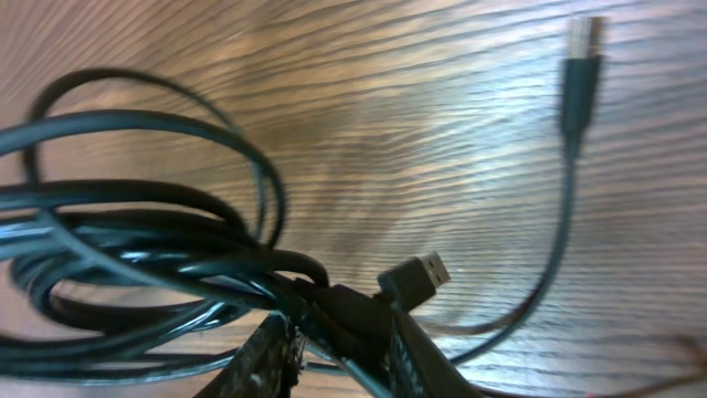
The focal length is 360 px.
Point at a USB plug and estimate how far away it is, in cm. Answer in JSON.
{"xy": [421, 274], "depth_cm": 14.1}
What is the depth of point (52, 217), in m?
0.092
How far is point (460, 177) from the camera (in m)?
0.164
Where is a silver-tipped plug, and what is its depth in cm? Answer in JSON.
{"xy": [583, 41], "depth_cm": 13.3}
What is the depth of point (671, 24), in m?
0.121
